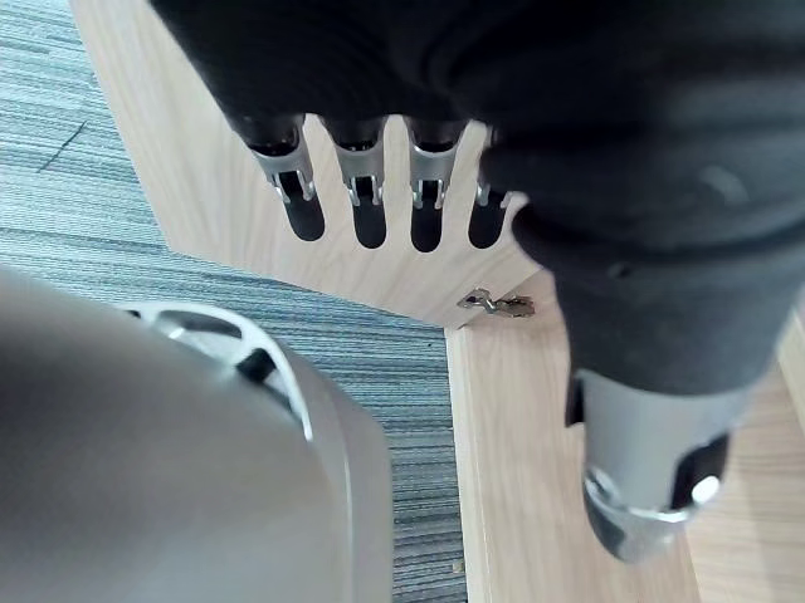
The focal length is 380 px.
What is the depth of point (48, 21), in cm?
64.2
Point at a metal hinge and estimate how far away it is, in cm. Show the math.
Position in the image: (494, 304)
Edges: (464, 297), (533, 310)
Span in the image = sqrt((533 - 464)**2 + (310 - 297)**2) = 70 px
Real span ~ 10.5 cm
Distance from the camera = focal length * real span / span in the image = 380 * 10.5 / 70 = 57.0 cm
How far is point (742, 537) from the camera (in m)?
0.54
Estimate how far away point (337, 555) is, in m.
0.08
